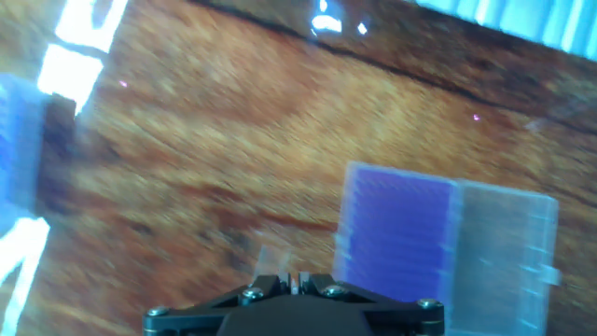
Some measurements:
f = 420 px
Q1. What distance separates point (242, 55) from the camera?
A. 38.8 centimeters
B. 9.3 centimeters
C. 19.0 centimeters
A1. A. 38.8 centimeters

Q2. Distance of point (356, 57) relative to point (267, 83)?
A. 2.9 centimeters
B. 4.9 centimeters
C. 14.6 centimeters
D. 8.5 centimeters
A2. D. 8.5 centimeters

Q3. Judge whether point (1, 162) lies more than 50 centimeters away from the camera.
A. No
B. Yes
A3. A. No

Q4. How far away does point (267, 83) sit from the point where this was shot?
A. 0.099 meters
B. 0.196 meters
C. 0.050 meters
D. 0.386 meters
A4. D. 0.386 meters

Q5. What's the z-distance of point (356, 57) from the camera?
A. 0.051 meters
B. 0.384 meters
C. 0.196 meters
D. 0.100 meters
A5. B. 0.384 meters

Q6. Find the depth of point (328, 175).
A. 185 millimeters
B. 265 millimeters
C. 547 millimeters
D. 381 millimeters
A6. D. 381 millimeters

